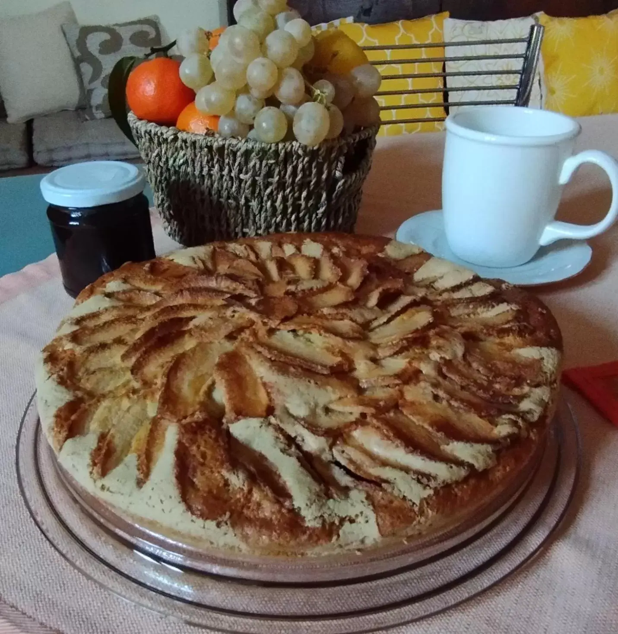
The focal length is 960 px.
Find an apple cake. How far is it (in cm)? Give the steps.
Position in the image: (299, 393)
Edges: (40, 401), (558, 381)
Apparent span = sqrt((558 - 40)^2 + (401 - 381)^2) = 518 px
Physical span: about 28.5 cm
Distance from the camera = focal length * physical span / apparent span = 960 * 28.5 / 518 = 52.8 cm
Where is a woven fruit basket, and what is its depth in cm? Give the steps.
Position in the image: (251, 183)
Edges: (147, 177), (362, 187)
Apparent span = sqrt((362 - 147)^2 + (187 - 177)^2) = 215 px
Physical span: about 15.4 cm
Distance from the camera = focal length * physical span / apparent span = 960 * 15.4 / 215 = 68.8 cm
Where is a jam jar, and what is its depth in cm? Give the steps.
Position in the image: (97, 219)
Edges: (93, 281), (101, 162)
Apparent span = sqrt((101 - 93)^2 + (281 - 162)^2) = 119 px
Physical span: about 8.2 cm
Distance from the camera = focal length * physical span / apparent span = 960 * 8.2 / 119 = 66.2 cm
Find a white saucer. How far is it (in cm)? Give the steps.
Position in the image: (522, 274)
Edges: (397, 232), (583, 269)
Apparent span = sqrt((583 - 397)^2 + (269 - 232)^2) = 190 px
Physical span: about 14.1 cm
Distance from the camera = focal length * physical span / apparent span = 960 * 14.1 / 190 = 71.2 cm
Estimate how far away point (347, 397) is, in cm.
52.2
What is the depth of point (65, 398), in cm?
52.5
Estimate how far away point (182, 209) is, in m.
0.713
